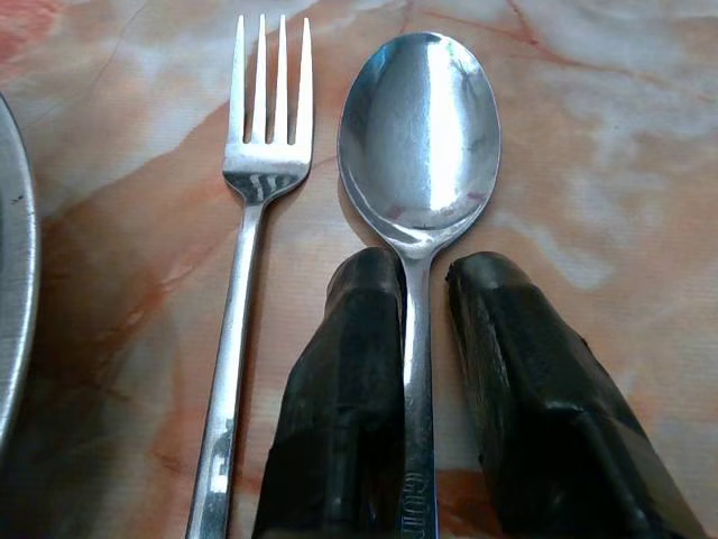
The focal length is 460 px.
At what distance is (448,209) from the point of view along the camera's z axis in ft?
0.389

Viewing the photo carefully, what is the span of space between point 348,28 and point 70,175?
97 millimetres

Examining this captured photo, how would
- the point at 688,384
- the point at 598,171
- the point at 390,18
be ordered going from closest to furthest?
the point at 688,384 → the point at 598,171 → the point at 390,18

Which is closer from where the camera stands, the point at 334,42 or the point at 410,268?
the point at 410,268

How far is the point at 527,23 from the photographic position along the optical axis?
0.506 ft

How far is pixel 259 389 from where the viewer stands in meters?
0.097

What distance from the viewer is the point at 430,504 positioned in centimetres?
8.6

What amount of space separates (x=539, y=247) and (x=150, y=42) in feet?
0.445

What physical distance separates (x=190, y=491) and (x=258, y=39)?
0.131 metres

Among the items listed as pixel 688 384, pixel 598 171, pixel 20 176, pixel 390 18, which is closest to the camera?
pixel 20 176

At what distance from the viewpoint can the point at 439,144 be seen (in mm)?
121

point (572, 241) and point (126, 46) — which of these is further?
point (126, 46)

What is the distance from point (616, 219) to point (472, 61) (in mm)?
59

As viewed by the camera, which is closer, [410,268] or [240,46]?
[410,268]

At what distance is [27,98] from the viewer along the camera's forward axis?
13.3cm

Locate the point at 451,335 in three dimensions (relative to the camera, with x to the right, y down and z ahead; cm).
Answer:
(2.2, 1.6, 10.8)

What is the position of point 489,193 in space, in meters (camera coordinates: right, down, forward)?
(0.035, -0.021, 0.124)

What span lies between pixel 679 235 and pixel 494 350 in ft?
0.270

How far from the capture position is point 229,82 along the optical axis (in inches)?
5.36

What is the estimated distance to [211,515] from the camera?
0.275 feet

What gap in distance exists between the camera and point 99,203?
117 millimetres

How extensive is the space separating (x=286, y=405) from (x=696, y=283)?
0.348 ft

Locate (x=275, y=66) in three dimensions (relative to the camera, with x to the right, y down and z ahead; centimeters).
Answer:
(-2.7, -6.3, 13.9)
